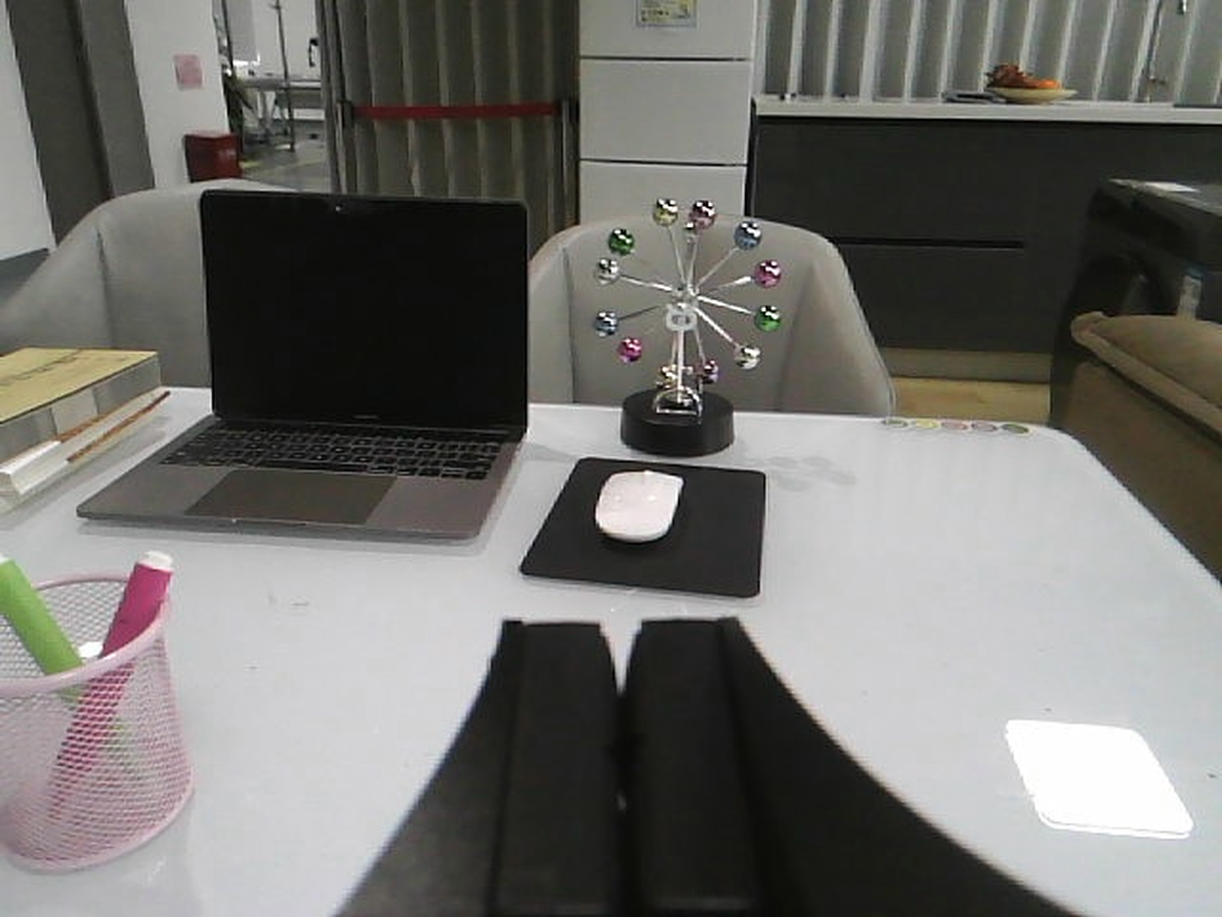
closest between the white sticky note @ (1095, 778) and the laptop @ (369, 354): The white sticky note.
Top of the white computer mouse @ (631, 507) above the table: 1.1 inches.
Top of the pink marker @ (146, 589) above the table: 4.7 inches.
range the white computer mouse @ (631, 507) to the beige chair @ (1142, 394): 44.1 inches.
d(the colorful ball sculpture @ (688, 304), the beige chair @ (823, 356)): 10.4 inches.
